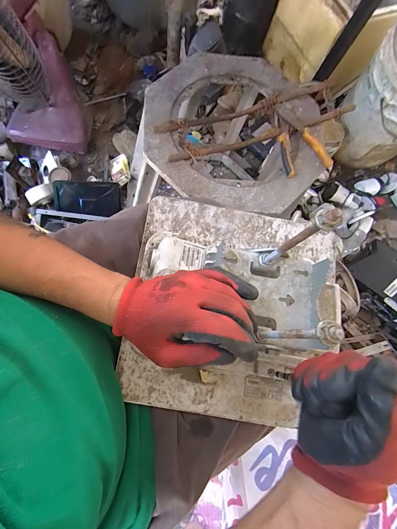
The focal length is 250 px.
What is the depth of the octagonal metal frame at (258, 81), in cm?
54.0
